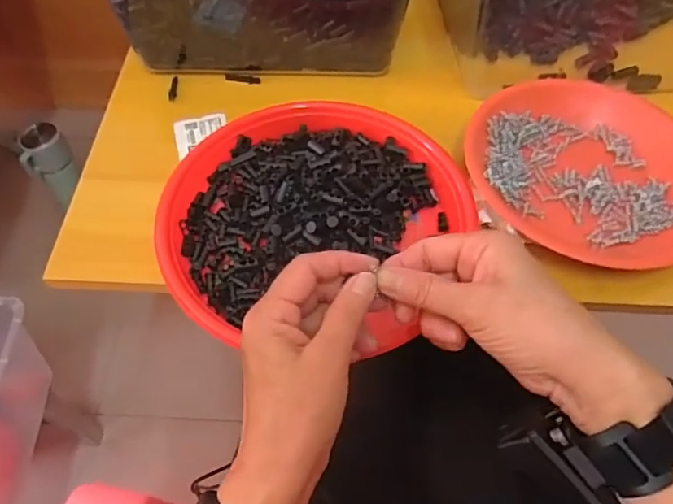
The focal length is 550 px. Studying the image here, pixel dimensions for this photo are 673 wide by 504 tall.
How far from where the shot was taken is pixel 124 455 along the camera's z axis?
848 mm

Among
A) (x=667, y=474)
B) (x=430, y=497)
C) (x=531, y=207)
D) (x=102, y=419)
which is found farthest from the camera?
(x=102, y=419)

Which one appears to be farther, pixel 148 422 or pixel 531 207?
pixel 148 422

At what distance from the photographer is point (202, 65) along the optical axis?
21.69 inches

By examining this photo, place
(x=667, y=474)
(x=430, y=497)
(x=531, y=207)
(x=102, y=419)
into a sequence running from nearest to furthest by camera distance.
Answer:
(x=667, y=474), (x=430, y=497), (x=531, y=207), (x=102, y=419)

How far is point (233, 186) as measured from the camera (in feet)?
1.51

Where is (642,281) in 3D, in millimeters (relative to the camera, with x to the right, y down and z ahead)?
(218, 21, 407)

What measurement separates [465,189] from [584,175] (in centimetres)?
10.9

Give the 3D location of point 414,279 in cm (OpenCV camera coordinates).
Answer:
(4.4, 1.5, 31.5)

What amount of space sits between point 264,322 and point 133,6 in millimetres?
356

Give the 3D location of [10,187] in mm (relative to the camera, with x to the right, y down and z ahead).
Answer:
(-708, -141, 1158)

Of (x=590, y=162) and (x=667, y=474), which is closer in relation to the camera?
(x=667, y=474)

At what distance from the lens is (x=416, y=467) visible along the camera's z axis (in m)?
0.41

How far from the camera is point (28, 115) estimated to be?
1180 millimetres

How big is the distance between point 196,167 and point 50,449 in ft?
1.97

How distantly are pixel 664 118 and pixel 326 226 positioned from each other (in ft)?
1.00

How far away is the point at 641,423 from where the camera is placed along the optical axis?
0.27 m

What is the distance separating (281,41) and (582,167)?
0.29 m

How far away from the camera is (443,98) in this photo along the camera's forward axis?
0.54 meters

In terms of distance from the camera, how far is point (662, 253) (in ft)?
1.36

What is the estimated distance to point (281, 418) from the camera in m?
0.27

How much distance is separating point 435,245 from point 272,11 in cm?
28.7

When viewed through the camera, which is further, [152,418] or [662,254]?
[152,418]
